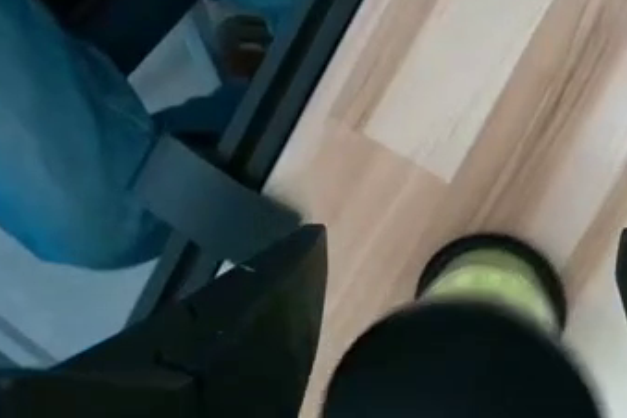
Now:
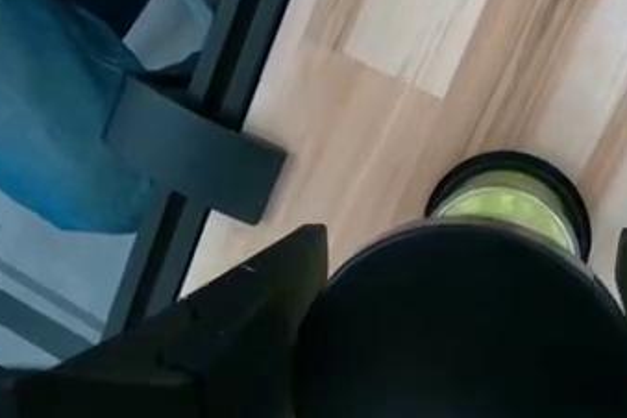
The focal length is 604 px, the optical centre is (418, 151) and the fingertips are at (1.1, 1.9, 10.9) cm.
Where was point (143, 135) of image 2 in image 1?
[168, 187]
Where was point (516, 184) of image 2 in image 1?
[507, 265]
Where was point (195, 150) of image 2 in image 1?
[215, 206]
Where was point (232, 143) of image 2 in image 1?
[251, 202]
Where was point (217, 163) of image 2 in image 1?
[234, 219]
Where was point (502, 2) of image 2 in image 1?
[509, 103]
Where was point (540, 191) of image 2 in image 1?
[528, 274]
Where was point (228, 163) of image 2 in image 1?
[244, 220]
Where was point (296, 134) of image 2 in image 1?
[312, 201]
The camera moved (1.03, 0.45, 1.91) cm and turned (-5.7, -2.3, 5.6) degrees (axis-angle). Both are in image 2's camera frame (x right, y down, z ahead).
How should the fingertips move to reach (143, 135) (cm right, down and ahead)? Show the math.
Same point in image 1: (168, 187)
Lens distortion: small
Corrected for the turn = (168, 187) rotated by (5.7, 2.3, -5.6) degrees = (198, 149)
Parallax in x = 198 - 143 = 55 px
Pixels from centre = 198 - 418 = -220 px
Depth = (focal length · move right - pixels from centre · move ahead) / parallax = (604 · 1.03 - (-220) · 1.91) / 55 = (622.12 - (-420.2)) / 55 = 1042.32 / 55 = 19.0 cm
Right of the camera = (x - centre x) · depth / focal length = (143 - 418) · 19.0 / 604 = -8.7 cm
Down from the camera = (y - centre y) · depth / focal length = (135 - 151) · 19.0 / 604 = -0.5 cm
From the fingertips = (right, down, depth) - fingertips = (-8.7, -0.5, 19.0) - (1.1, 1.9, 10.9) = (-9.8, -2.4, 8.1) cm
Would closing now pinch that exact spot? no
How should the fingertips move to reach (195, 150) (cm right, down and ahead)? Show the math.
Same point in image 1: (215, 206)
Lens distortion: small
Corrected for the turn = (215, 206) rotated by (5.7, 2.3, -5.6) degrees = (246, 164)
Parallax in x = 246 - 195 = 51 px
Pixels from centre = 246 - 418 = -172 px
Depth = (focal length · move right - pixels from centre · move ahead) / parallax = (604 · 1.03 - (-172) · 1.91) / 51 = (622.12 - (-328.52)) / 51 = 950.64 / 51 = 18.6 cm
Right of the camera = (x - centre x) · depth / focal length = (195 - 418) · 18.6 / 604 = -6.9 cm
Down from the camera = (y - centre y) · depth / focal length = (150 - 151) · 18.6 / 604 = 0.0 cm
From the fingertips = (right, down, depth) - fingertips = (-6.9, 0.0, 18.6) - (1.1, 1.9, 10.9) = (-8.0, -1.9, 7.7) cm
Would closing now pinch that exact spot? no
